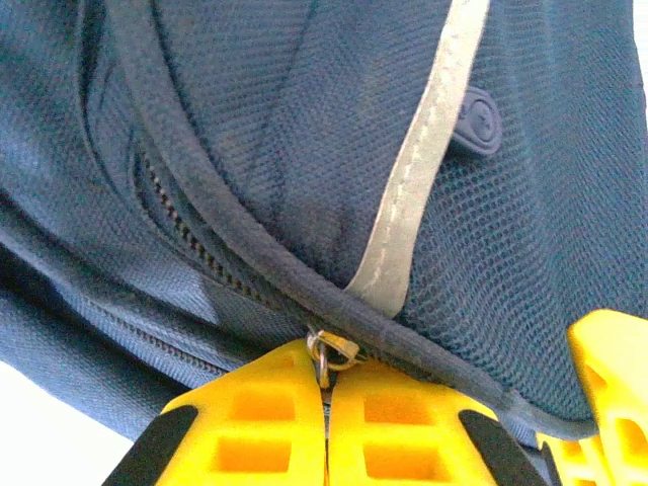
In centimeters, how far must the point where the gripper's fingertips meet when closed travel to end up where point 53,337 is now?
7.2

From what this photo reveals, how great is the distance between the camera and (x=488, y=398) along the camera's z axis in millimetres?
76

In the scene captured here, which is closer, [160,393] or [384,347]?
[384,347]

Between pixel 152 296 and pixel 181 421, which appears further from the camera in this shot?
pixel 152 296

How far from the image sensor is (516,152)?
3.48 inches

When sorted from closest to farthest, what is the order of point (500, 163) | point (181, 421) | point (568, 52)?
point (181, 421) → point (500, 163) → point (568, 52)

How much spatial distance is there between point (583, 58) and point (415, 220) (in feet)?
0.315

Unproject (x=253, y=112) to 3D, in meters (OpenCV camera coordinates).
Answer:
(-0.012, -0.023, 0.070)

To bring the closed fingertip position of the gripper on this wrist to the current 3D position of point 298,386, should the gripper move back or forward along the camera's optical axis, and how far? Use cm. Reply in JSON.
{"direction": "back", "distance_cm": 2.4}

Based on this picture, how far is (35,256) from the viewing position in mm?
86

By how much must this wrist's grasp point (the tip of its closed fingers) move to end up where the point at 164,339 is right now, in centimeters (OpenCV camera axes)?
(-4.0, -0.5, 0.2)

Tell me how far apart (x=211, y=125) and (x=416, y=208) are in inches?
1.52

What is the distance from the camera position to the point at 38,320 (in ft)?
0.337

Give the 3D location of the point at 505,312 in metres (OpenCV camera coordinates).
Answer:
(0.039, 0.015, 0.084)

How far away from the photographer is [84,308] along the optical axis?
0.102 meters

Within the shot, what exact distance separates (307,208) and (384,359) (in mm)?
31

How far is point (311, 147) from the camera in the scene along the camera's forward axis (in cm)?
7.1

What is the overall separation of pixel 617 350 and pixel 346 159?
84 millimetres

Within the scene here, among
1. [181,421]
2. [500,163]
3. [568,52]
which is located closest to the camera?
[181,421]

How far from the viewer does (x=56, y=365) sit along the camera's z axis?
0.343 feet

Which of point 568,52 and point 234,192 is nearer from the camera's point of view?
point 234,192

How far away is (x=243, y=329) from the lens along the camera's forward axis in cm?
9.2

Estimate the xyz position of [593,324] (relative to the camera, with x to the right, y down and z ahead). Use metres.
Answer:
(0.072, 0.022, 0.104)

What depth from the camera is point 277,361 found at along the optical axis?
0.262 feet

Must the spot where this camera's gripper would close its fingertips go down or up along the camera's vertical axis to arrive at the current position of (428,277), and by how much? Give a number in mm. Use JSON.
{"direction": "up", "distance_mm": 23}

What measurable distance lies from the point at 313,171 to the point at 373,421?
44 millimetres

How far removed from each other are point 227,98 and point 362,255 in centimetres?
3.6
